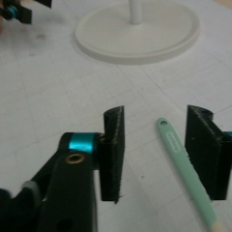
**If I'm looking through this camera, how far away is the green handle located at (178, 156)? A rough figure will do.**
188 mm

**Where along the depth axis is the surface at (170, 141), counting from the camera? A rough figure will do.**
199 mm

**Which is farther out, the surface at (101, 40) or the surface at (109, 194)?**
the surface at (101, 40)

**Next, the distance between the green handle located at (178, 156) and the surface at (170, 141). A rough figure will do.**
17 mm

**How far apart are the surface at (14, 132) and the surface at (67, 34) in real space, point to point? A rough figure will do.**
215 mm

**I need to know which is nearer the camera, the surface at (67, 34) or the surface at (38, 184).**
the surface at (38, 184)

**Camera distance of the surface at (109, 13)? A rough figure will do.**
389 mm

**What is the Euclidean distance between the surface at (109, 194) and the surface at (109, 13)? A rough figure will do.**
379 mm

